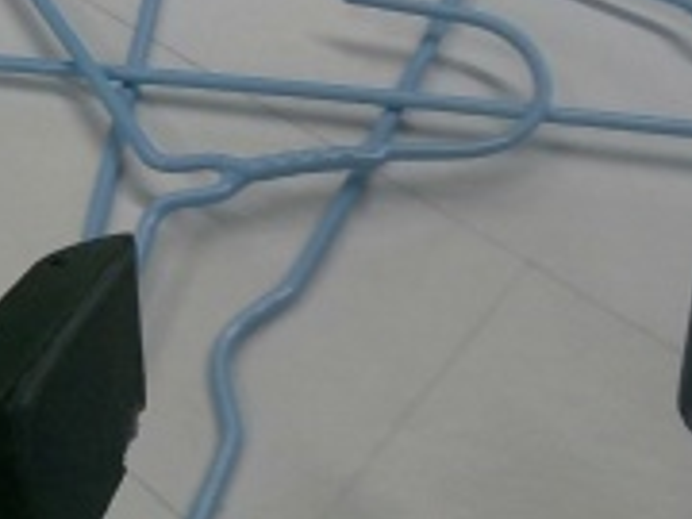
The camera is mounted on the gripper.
estimated depth of pixel (321, 420) - 17.3 centimeters
pixel (547, 201) depth from viewpoint - 20.3 centimeters
pixel (121, 197) range from camera - 20.6 centimeters
farthest of pixel (197, 21) and pixel (432, 255) - pixel (197, 21)
